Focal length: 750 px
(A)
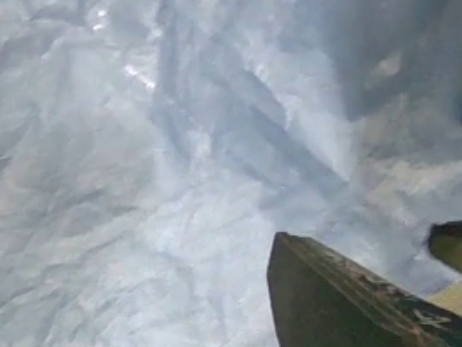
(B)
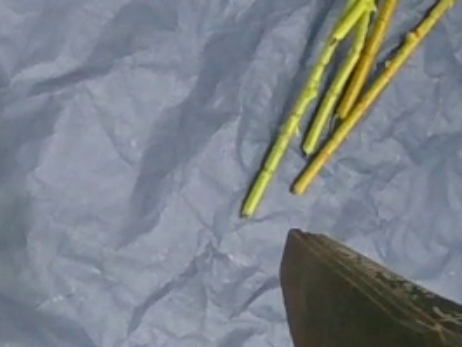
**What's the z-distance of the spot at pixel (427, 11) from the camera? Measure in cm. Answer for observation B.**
38.0 cm

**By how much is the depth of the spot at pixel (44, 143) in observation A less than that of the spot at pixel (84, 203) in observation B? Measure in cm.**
16.7 cm

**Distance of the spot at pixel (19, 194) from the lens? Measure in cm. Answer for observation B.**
30.9 cm

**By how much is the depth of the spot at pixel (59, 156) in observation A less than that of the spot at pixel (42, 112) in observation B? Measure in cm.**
15.7 cm

